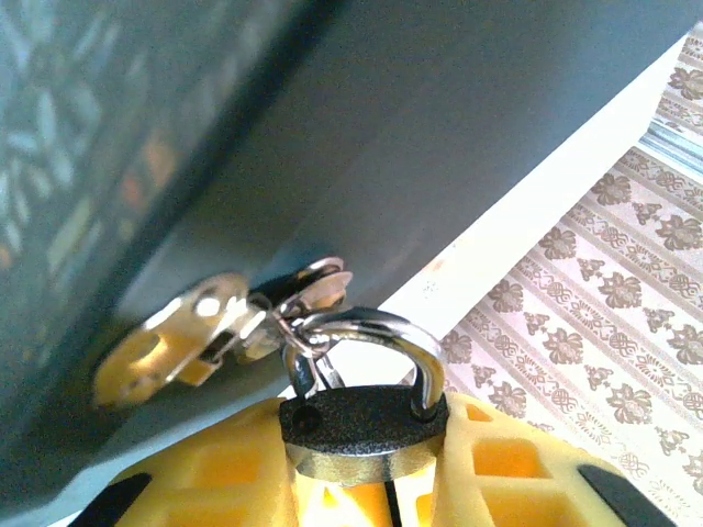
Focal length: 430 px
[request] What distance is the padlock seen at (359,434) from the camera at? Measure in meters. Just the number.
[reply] 0.071
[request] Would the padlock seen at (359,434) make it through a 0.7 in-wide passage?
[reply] no
